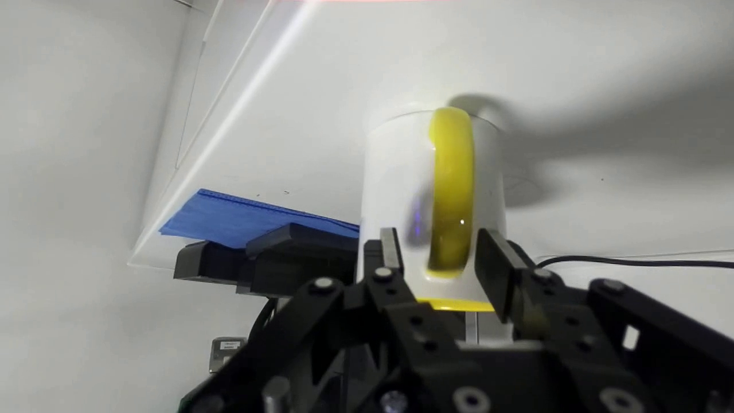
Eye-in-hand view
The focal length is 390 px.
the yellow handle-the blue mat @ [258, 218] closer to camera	yellow handle
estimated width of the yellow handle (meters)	0.017
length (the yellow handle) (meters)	0.076
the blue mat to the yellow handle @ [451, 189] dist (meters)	0.314
